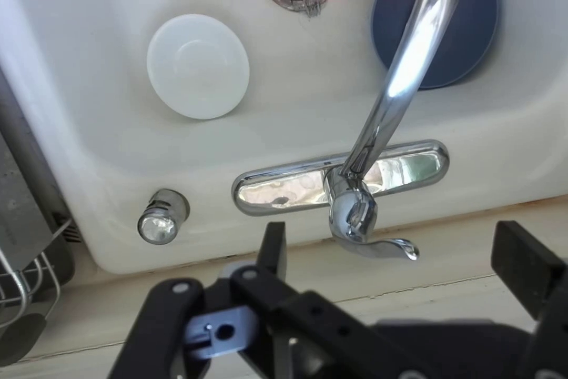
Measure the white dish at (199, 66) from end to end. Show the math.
Real span ≈ 13.7 cm
Edge pixels: (163, 101), (233, 31)
Span in the image = √((233 − 163)² + (101 − 31)²) = 99 px
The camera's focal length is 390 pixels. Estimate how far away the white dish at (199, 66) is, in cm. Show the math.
Distance = focal length × real span / span in the image = 390 × 13.7 / 99 = 54.0 cm
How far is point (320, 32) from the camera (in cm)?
56.6
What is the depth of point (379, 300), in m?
0.421
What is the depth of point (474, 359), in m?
0.084
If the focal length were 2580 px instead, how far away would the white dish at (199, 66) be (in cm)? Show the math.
Distance = focal length × real span / span in the image = 2580 × 13.7 / 99 = 357.0 cm
